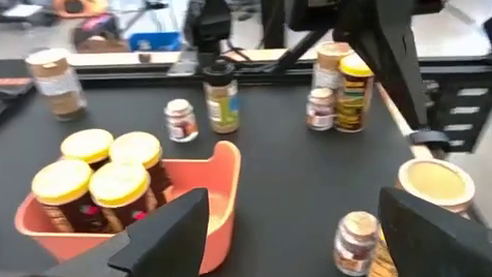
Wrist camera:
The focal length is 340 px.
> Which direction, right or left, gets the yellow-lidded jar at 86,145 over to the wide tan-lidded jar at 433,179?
right
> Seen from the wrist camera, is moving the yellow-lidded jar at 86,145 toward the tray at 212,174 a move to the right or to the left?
right
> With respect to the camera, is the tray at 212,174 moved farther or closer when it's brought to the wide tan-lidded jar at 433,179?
closer
